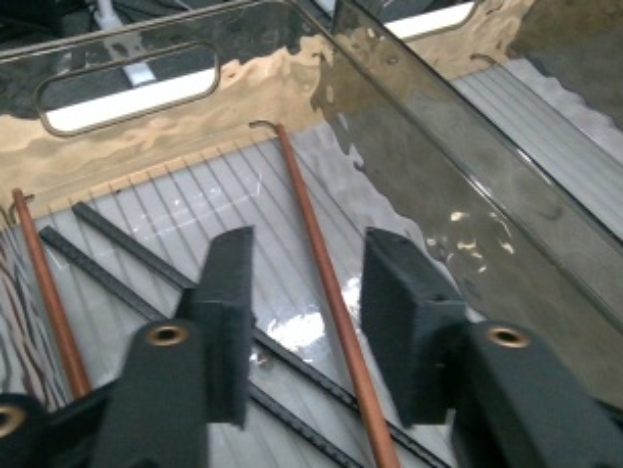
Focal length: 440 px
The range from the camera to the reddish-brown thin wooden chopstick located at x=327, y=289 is 20.0 cm.
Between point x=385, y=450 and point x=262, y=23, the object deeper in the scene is point x=262, y=23.
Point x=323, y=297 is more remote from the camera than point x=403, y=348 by 12.1 cm.
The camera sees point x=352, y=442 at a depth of 17.1 cm.
